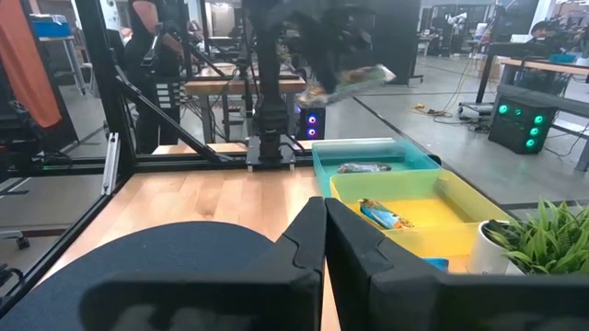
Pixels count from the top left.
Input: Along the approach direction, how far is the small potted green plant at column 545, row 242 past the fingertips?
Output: 6.8 inches.
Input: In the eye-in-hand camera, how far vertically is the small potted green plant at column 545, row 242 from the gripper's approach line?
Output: 5.4 inches down.
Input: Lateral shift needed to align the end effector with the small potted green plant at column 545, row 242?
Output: 10.4 inches right.
